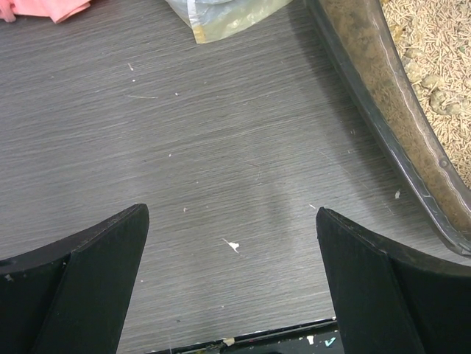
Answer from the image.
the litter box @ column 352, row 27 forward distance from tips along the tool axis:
7.0 inches.
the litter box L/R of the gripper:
Right.
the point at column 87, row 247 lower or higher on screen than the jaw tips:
Lower.
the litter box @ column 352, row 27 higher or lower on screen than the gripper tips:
Higher.
